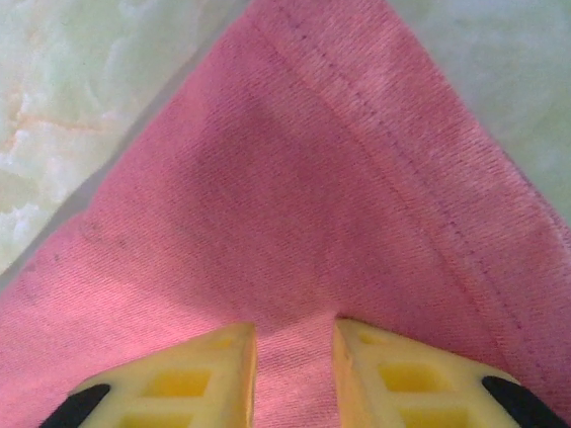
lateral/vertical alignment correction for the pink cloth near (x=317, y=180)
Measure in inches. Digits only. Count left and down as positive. (-0.2, -1.5)
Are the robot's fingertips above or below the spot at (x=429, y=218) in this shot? below
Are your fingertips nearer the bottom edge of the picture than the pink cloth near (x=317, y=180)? yes
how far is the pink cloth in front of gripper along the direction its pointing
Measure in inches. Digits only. 0.4
